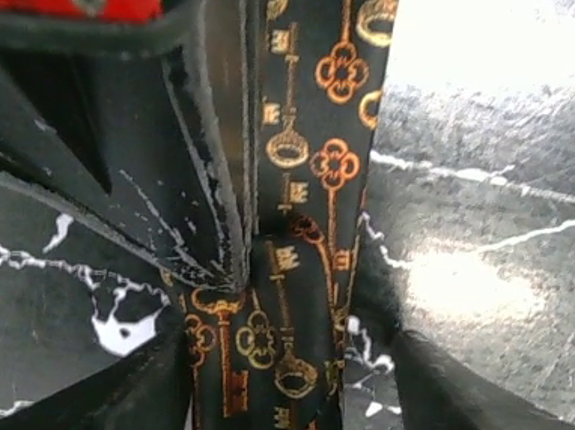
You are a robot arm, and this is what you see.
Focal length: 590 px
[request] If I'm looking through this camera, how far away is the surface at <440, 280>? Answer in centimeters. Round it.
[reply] 15 centimeters or so.
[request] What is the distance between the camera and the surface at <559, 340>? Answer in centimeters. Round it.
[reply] Somewhere near 15 centimeters.
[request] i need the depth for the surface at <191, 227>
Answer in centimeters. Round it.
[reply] 10 centimeters, roughly.
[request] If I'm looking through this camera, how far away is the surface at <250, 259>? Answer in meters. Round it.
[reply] Depth: 0.12 meters.
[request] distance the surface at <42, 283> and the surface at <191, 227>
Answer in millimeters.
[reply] My estimate is 63 millimeters.
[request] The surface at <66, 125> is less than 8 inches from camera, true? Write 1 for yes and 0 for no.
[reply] 1
